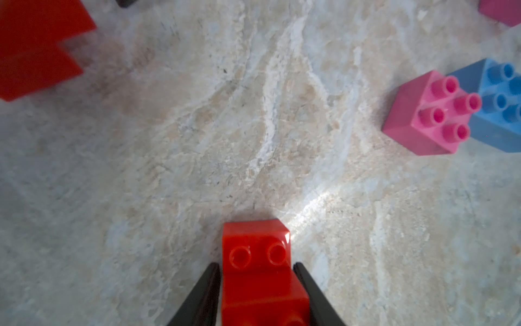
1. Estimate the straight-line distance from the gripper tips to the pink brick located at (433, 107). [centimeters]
11.8 centimeters
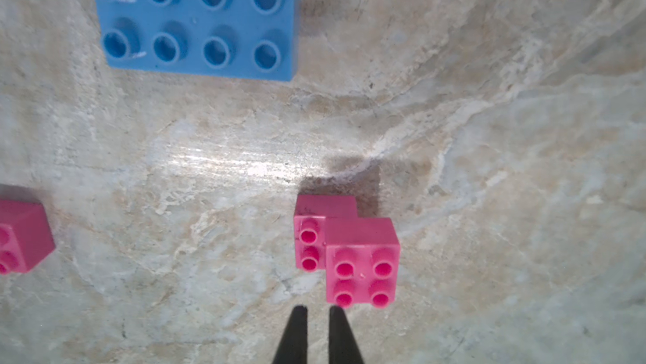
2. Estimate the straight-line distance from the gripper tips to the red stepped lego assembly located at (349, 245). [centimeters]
3.4 centimeters
